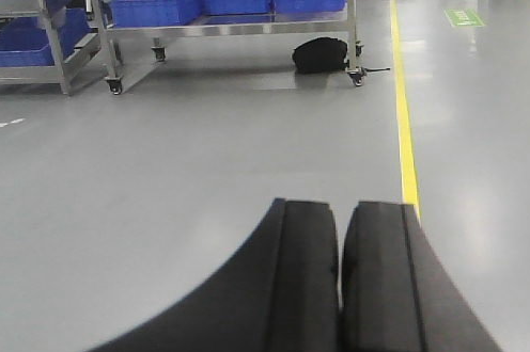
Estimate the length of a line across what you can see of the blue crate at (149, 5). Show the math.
True size ≈ 51.3 cm
Endpoints: (111, 7), (201, 4)
Size in the image = √((201 − 111)² + (7 − 4)²) = 90 px
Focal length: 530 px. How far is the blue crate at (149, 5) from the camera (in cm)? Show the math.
Distance = focal length × true size / size in the image = 530 × 51.3 / 90 = 302.1 cm
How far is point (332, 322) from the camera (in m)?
0.08
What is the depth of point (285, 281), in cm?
8.6
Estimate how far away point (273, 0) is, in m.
3.27
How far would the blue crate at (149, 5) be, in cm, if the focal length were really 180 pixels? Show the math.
Distance = focal length × true size / size in the image = 180 × 51.3 / 90 = 102.6 cm
